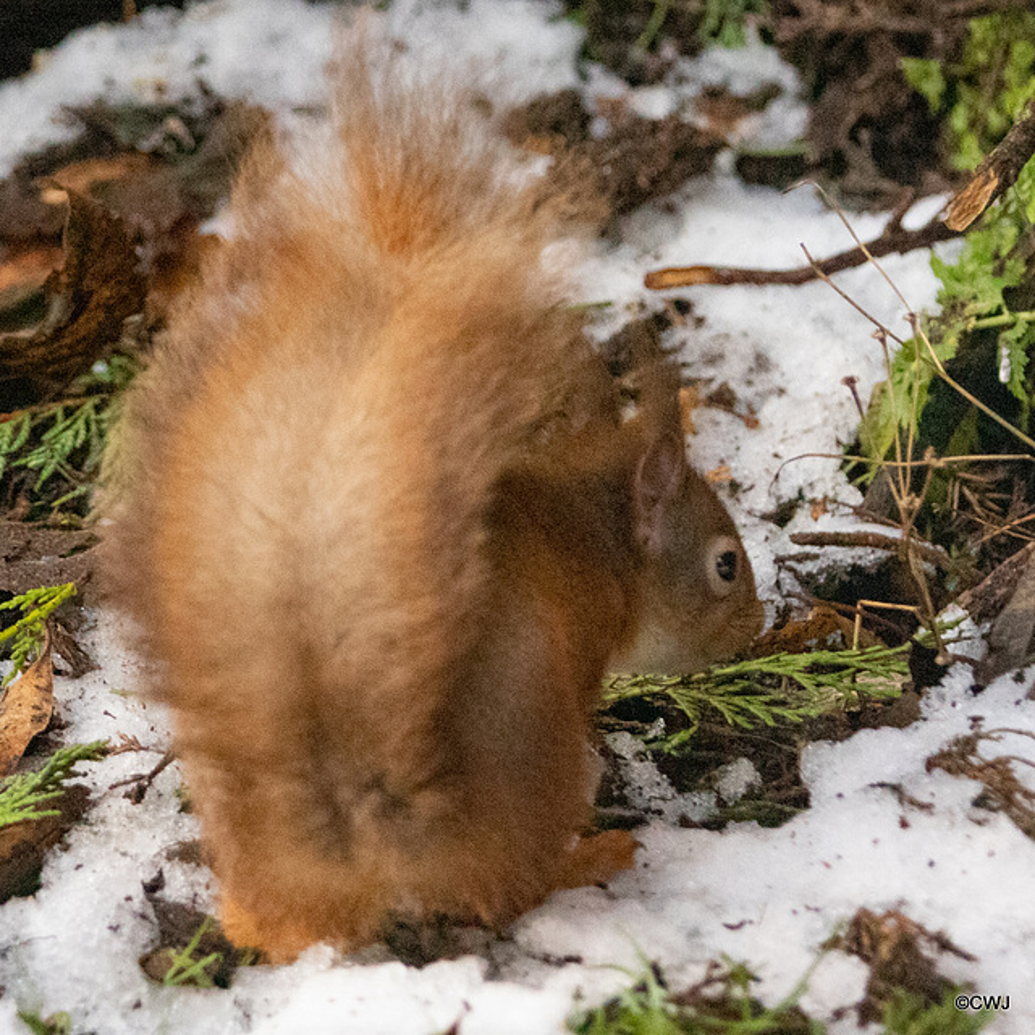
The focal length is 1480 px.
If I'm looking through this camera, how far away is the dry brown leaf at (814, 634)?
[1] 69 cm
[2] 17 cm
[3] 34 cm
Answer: 3
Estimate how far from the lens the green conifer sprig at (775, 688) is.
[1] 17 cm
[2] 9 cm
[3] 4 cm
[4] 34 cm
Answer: 4
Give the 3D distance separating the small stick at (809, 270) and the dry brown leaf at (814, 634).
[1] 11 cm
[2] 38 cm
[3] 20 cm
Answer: 1
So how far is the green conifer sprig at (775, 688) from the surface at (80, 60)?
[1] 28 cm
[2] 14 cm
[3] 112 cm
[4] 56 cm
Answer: 1
